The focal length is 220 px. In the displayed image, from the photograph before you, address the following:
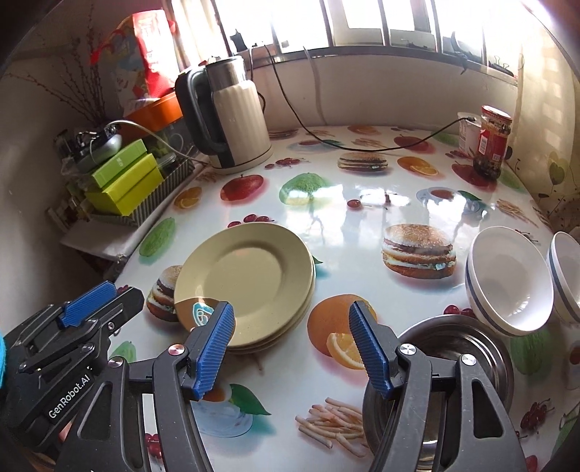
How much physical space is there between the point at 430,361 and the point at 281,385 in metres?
0.144

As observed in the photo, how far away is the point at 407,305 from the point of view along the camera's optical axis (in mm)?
190

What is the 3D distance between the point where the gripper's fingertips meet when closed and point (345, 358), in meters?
0.089

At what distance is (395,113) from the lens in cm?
46.0

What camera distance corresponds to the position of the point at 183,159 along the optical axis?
0.519 m

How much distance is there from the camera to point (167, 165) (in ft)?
1.568

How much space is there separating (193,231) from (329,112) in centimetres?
46.4

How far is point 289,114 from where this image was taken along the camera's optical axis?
1.784ft

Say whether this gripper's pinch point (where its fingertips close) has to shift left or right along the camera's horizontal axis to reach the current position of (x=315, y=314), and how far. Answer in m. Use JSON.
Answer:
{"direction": "right", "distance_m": 0.024}

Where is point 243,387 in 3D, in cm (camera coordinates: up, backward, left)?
(-12.8, -17.1, 4.3)

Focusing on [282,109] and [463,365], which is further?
[282,109]

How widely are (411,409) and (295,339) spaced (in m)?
0.158

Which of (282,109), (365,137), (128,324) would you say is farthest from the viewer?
(282,109)

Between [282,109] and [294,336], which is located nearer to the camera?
[294,336]

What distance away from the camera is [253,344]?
0.555ft

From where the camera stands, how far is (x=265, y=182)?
15.13 inches

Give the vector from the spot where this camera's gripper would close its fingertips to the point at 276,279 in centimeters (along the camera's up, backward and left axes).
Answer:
(0.4, -8.6, 1.4)

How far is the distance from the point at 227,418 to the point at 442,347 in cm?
19.1

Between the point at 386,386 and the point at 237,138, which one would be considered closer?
the point at 386,386

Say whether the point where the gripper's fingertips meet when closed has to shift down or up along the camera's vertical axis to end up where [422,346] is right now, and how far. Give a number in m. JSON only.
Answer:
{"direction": "down", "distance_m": 0.037}

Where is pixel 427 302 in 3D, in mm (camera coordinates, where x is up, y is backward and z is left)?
(-56, -186, -137)

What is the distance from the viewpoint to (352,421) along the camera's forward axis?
134mm

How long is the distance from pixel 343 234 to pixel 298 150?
0.275 metres

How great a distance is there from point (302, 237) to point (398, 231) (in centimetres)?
12.2

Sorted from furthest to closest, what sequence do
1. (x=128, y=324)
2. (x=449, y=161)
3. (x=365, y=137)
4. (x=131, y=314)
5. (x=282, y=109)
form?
1. (x=282, y=109)
2. (x=365, y=137)
3. (x=449, y=161)
4. (x=128, y=324)
5. (x=131, y=314)

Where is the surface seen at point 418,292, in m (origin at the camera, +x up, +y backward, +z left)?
(-0.047, -0.195, -0.130)

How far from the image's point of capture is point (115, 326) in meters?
0.101
